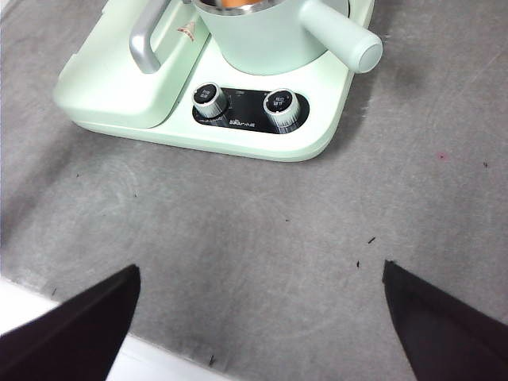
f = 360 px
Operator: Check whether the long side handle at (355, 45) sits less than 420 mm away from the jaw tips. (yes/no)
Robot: Yes
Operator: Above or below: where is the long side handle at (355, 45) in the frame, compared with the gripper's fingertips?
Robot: Above
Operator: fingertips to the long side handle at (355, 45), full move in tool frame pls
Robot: 74 mm right / 75 mm up / 200 mm forward
